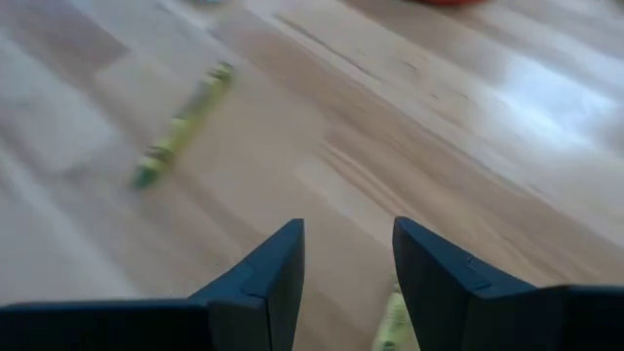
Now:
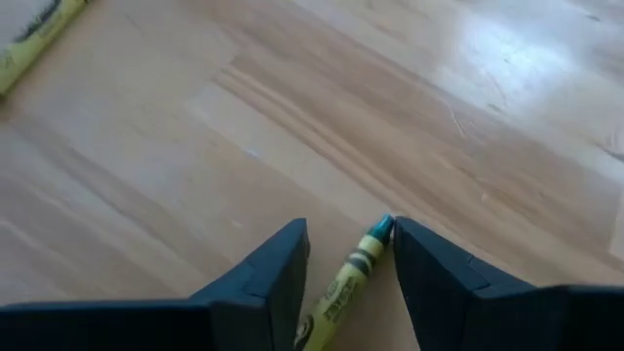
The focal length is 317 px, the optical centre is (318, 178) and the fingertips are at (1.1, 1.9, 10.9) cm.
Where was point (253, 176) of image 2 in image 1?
[343, 230]
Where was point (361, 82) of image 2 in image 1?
[425, 160]
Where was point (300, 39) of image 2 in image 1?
[378, 124]
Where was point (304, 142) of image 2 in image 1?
[380, 205]
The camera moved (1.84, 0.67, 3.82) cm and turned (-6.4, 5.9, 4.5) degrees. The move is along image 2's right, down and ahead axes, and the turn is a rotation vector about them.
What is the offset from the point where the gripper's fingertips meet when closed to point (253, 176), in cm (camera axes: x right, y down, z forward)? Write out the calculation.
In image 1: (343, 230)
Lens distortion: small
Corrected for the turn = (343, 230) rotated by (6.4, -5.9, -4.5) degrees = (313, 193)
Disparity in x = 313 - 253 = 60 px
Pixels from centre = 313 - 318 = -5 px
Depth = (focal length * move right - pixels from centre * move ahead) / disparity = (317 * 1.84 - (-5) * 3.82) / 60 = (583.28 - (-19.1)) / 60 = 602.38 / 60 = 10.0 cm
Right of the camera = (x - centre x) * depth / focal length = (253 - 318) * 10.0 / 317 = -2.1 cm
Down from the camera = (y - centre y) * depth / focal length = (176 - 178) * 10.0 / 317 = -0.1 cm
Offset = (right, down, depth) - fingertips = (-2.1, -0.1, 10.0) - (1.1, 1.9, 10.9) = (-3.2, -2.0, -0.9) cm
Would the fingertips close on that exact spot? no
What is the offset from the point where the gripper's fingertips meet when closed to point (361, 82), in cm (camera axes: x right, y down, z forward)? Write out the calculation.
In image 1: (425, 160)
Lens distortion: small
Corrected for the turn = (425, 160) rotated by (6.4, -5.9, -4.5) degrees = (388, 118)
Disparity in y = 118 - 82 = 36 px
Pixels from centre = 118 - 178 = -60 px
Depth = (focal length * move down - pixels from centre * move ahead) / disparity = (317 * 0.67 - (-60) * 3.82) / 36 = (212.39 - (-229.2)) / 36 = 441.59 / 36 = 12.3 cm
Right of the camera = (x - centre x) * depth / focal length = (361 - 318) * 12.3 / 317 = 1.7 cm
Down from the camera = (y - centre y) * depth / focal length = (82 - 178) * 12.3 / 317 = -3.7 cm
Offset = (right, down, depth) - fingertips = (1.7, -3.7, 12.3) - (1.1, 1.9, 10.9) = (0.6, -5.6, 1.4) cm
Would the fingertips close on that exact spot? no
